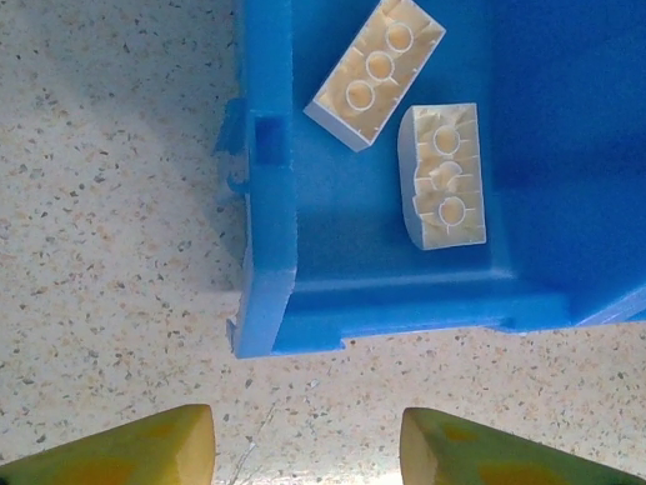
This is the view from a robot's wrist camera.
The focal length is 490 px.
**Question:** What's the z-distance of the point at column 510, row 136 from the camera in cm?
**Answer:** 23.2 cm

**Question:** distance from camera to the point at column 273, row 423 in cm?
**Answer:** 22.9 cm

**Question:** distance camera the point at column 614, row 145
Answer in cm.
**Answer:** 17.6 cm

